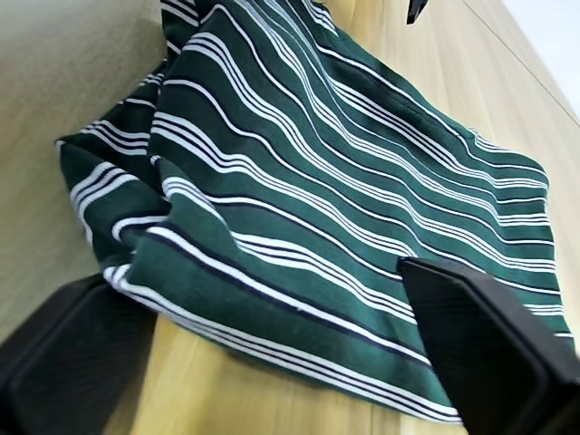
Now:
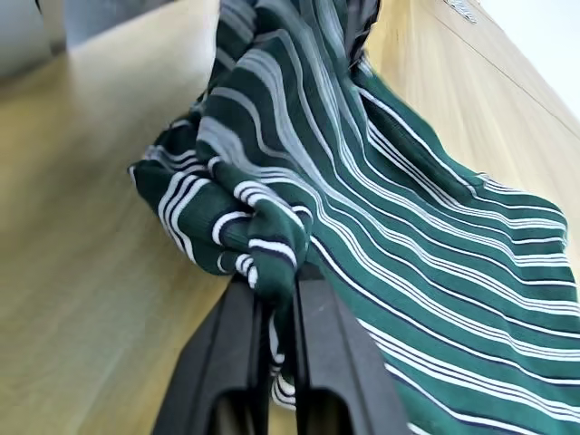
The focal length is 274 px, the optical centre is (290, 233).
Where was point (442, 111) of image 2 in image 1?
[421, 58]
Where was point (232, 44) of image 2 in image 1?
moved
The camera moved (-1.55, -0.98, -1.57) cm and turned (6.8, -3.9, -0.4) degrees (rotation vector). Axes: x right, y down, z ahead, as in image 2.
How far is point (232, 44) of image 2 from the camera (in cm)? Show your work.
In image 1: it moved, so can't triangulate
Estimated depth ≈ 11.8 cm
